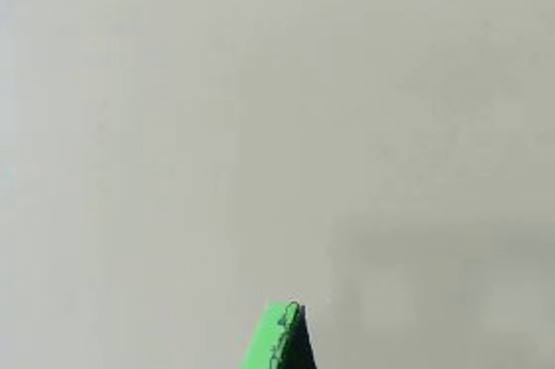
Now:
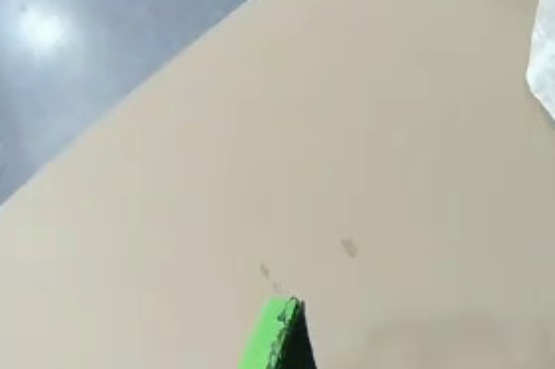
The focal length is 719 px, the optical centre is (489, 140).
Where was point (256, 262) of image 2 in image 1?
out of view
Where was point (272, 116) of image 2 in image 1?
out of view
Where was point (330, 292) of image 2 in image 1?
out of view
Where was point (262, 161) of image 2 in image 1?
out of view
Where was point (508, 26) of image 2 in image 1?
out of view
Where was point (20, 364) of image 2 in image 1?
out of view
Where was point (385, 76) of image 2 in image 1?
out of view
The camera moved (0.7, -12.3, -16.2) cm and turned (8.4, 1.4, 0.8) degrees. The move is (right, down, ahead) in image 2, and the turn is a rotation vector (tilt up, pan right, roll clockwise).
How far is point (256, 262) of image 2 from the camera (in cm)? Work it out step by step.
In image 1: out of view, so can't triangulate
Depth by eye ~ 44.7 cm
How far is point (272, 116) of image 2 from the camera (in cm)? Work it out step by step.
In image 1: out of view, so can't triangulate
Depth by eye ~ 46.8 cm
